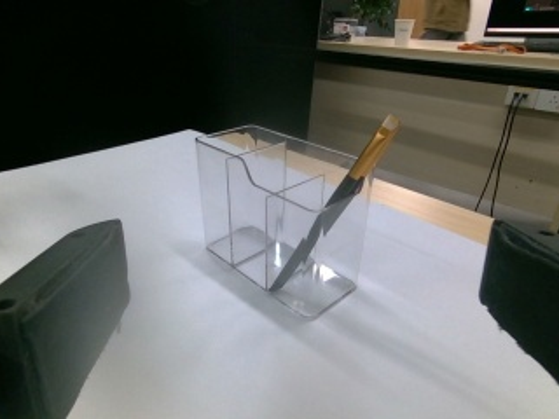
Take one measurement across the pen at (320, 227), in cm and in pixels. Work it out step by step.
Physical size ≈ 13.5 cm
Edge pixels: (279, 288), (396, 119)
Size in the image = √((396 − 279)² + (288 − 119)²) = 206 px
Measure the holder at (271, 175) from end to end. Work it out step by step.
Physical size ≈ 11.7 cm
Edge pixels: (265, 289), (287, 137)
Size in the image = √((287 − 265)² + (289 − 137)²) = 154 px
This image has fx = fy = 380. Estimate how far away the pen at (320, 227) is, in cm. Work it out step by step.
Distance = focal length × physical size / size in the image = 380 × 13.5 / 206 = 24.9 cm
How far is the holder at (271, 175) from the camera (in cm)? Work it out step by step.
Distance = focal length × physical size / size in the image = 380 × 11.7 / 154 = 28.9 cm
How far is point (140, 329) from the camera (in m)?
0.251
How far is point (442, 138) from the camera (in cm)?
142.7
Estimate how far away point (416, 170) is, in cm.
154.5
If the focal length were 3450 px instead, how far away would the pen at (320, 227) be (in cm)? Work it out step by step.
Distance = focal length × physical size / size in the image = 3450 × 13.5 / 206 = 226.1 cm
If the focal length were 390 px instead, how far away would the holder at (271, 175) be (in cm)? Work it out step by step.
Distance = focal length × physical size / size in the image = 390 × 11.7 / 154 = 29.6 cm
